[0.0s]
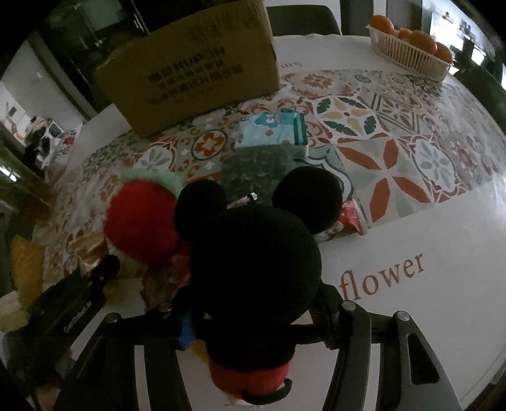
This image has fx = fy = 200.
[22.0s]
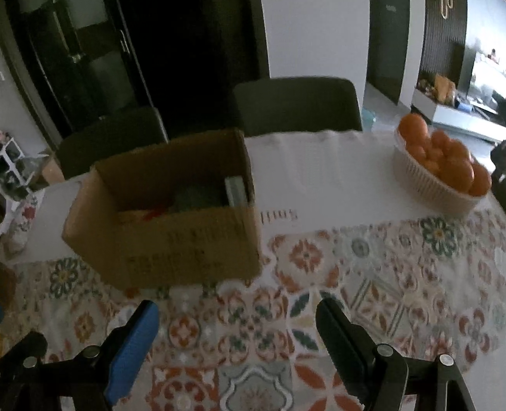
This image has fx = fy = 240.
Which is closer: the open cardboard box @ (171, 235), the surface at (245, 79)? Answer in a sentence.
The open cardboard box @ (171, 235) is closest.

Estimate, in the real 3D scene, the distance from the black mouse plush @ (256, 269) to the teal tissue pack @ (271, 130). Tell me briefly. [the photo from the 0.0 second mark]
Around 14.9 cm, point to point.

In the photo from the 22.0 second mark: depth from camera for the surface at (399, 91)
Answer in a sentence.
It's about 223.1 cm away.

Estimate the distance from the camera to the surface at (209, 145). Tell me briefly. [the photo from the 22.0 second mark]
Somewhere near 32.5 cm.

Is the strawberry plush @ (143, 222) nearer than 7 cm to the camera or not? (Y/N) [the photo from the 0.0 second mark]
N

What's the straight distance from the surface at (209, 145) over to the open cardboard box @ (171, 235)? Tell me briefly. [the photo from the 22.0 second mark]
Best guess: 14.8 cm.

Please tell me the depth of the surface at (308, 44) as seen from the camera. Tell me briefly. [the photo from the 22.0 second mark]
Depth: 107.2 cm.

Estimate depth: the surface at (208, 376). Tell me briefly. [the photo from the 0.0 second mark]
Looks like 12.6 cm.

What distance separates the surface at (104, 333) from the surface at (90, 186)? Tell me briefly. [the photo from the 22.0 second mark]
roughly 22.8 cm

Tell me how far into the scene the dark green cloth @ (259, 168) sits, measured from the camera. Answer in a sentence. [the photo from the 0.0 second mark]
It's 16.3 cm away.

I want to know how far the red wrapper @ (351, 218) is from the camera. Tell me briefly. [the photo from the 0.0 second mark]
14.3 cm, roughly.

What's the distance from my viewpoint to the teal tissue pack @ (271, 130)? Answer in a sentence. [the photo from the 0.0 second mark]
It's 17.8 cm away.

